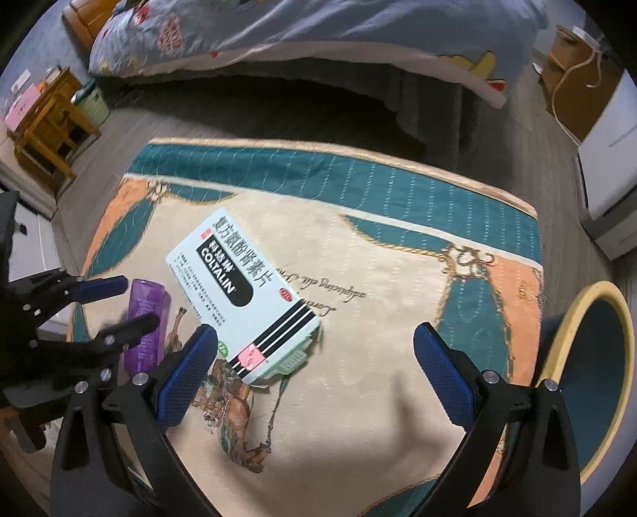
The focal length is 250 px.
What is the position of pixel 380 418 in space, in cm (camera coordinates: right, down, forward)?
(4.7, 11.3, 14.5)

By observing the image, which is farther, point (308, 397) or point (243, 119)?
point (243, 119)

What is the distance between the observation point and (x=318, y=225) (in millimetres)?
198

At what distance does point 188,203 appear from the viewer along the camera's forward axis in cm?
22.2

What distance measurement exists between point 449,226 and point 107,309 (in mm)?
351

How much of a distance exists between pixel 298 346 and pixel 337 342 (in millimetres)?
31

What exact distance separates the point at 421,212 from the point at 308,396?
0.170 meters

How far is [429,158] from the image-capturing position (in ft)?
1.392

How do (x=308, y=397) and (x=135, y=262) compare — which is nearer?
(x=308, y=397)

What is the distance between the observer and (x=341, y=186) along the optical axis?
8.12 inches

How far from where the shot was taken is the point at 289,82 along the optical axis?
2.056ft

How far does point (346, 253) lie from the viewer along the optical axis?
18.8 centimetres

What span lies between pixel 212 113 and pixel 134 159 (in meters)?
0.487

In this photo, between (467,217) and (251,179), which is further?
(251,179)

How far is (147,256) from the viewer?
20.8 centimetres

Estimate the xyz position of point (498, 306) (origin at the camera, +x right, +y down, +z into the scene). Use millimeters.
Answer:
(149, 37, 156)

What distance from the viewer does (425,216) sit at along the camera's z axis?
188 millimetres
